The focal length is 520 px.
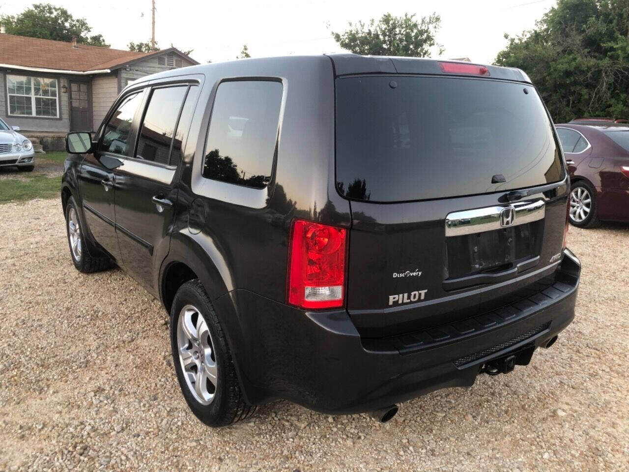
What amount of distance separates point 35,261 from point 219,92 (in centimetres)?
404

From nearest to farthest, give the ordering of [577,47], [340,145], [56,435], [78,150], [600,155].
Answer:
[340,145], [56,435], [78,150], [600,155], [577,47]

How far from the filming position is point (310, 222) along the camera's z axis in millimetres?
2033

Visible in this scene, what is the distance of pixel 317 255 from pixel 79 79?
2473 cm

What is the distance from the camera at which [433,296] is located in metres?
2.23

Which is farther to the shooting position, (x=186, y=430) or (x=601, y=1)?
(x=601, y=1)

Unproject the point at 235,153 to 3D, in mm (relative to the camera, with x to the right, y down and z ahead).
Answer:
(-379, -395, 2490)

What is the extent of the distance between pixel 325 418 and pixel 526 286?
1288 mm

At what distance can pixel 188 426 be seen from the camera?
280cm

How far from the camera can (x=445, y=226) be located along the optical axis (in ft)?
7.23

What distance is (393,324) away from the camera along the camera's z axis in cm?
216

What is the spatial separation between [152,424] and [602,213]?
7.13 metres

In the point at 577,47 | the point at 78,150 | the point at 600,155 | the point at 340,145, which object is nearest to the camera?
the point at 340,145

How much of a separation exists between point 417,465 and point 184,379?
4.37 feet

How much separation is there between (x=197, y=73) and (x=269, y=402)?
1865 mm

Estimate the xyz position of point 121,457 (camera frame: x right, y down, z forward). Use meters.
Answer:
(-0.94, 1.08, 2.55)

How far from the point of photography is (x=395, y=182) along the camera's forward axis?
2.10 metres

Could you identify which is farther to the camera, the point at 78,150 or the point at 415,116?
the point at 78,150

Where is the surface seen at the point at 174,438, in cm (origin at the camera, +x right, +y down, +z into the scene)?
(-72, 105, 270)

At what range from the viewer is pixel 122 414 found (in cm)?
290

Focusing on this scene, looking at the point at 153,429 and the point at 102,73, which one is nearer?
the point at 153,429

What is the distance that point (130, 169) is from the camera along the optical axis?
349cm

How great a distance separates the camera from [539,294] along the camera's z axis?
2.73 metres
